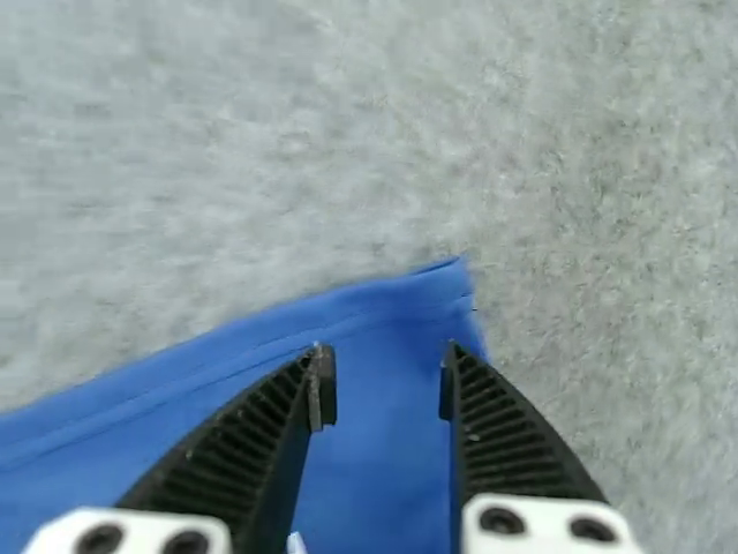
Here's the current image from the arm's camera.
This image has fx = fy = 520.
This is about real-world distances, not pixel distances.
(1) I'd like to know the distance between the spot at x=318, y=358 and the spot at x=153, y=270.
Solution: 69 millimeters
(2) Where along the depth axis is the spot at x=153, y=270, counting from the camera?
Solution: 164 millimeters
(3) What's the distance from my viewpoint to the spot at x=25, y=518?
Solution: 165 millimeters
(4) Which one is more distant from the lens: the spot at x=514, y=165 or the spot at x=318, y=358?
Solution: The spot at x=514, y=165
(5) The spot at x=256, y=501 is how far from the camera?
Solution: 84 millimeters
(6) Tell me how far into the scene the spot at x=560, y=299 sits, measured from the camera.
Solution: 192 millimeters
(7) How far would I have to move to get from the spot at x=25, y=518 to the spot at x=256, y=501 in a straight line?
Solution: 127 millimeters
